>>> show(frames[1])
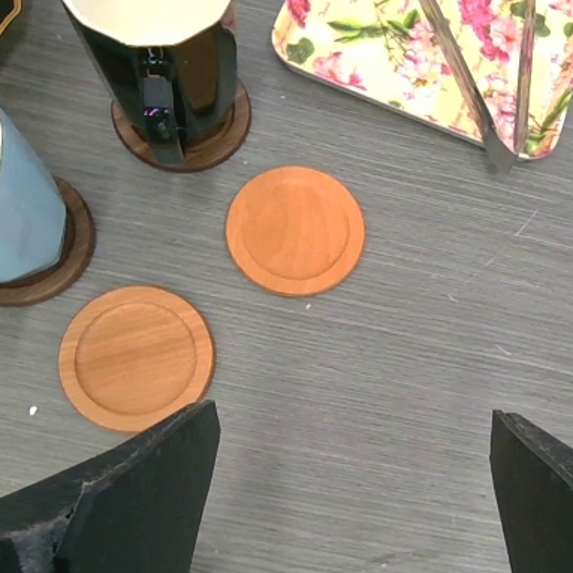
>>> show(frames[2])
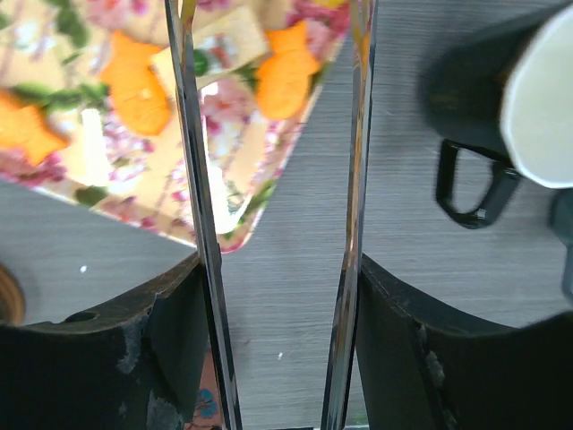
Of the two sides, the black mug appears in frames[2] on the right.
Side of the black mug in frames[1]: left.
